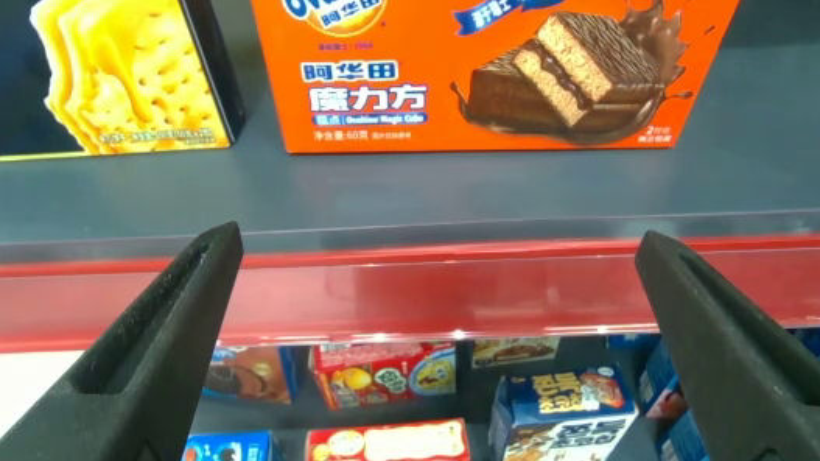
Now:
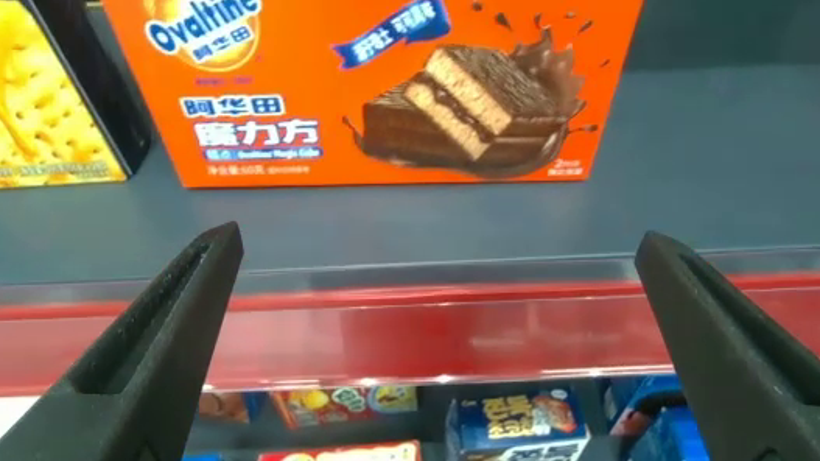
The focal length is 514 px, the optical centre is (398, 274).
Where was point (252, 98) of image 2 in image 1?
[369, 64]
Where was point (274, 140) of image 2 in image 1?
[383, 106]
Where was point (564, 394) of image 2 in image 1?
[610, 372]
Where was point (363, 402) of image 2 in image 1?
[404, 383]
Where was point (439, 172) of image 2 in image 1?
[535, 138]
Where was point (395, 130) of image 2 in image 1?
[499, 96]
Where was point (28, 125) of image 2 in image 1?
[148, 91]
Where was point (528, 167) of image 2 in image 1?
[620, 134]
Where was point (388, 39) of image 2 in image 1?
[506, 6]
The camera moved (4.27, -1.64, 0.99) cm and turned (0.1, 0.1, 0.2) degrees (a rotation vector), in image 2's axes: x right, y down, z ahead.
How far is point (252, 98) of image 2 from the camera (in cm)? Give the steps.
Match in image 1: (369, 64)
Lens distortion: small
With the camera's turn undone = (369, 64) rotated by (-0.1, -0.1, -0.2) degrees = (367, 65)
Shift in x = 367 - 252 = 115 px
Pixels from centre = 367 - 398 = -31 px
Depth = (focal length × move right - pixels from centre × move ahead) / shift = (514 × 4.27 - (-31) × 0.99) / 115 = (2194.78 - (-30.69)) / 115 = 2225.47 / 115 = 19.4 cm
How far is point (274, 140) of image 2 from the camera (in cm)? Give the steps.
Match in image 1: (383, 106)
Lens distortion: small
With the camera's turn undone = (383, 106) rotated by (-0.1, -0.1, -0.2) degrees = (382, 107)
Shift in x = 382 - 274 = 108 px
Pixels from centre = 382 - 398 = -16 px
Depth = (focal length × move right - pixels from centre × move ahead) / shift = (514 × 4.27 - (-16) × 0.99) / 108 = (2194.78 - (-15.84)) / 108 = 2210.62 / 108 = 20.5 cm
